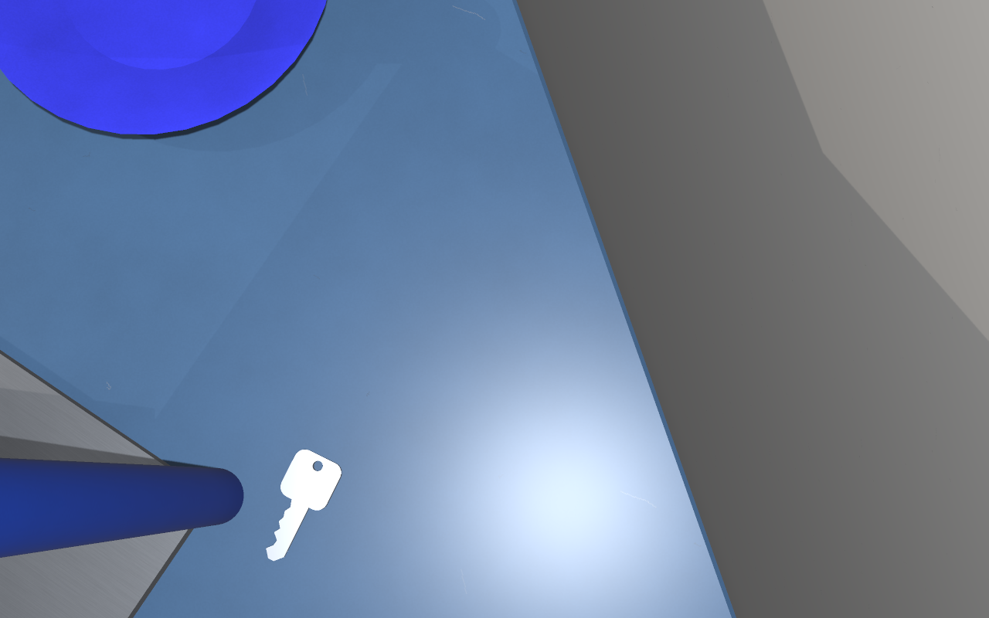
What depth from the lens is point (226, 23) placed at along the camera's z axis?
1.491 ft

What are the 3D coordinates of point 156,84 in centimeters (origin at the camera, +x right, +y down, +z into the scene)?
(-13.7, -9.1, 44.6)

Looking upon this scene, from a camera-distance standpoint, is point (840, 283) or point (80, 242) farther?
point (840, 283)

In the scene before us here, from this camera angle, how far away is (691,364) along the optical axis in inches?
41.10

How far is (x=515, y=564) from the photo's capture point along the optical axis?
42.3 centimetres

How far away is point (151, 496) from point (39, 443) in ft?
0.434

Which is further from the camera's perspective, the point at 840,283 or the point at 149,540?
the point at 840,283

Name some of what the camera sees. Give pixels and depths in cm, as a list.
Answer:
- key [304,495]: 42.5 cm

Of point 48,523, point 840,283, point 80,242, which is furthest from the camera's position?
point 840,283

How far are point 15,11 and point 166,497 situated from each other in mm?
232

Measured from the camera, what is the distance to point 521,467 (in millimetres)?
429

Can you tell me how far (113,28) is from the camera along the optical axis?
1.491 ft

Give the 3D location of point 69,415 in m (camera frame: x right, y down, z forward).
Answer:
(-0.165, 0.041, 0.426)

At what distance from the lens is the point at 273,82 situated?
43.4cm

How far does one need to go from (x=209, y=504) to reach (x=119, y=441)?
0.219ft

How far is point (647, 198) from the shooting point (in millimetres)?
1001

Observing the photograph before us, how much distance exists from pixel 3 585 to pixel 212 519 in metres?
0.092

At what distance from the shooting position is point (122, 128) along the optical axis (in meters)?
0.432
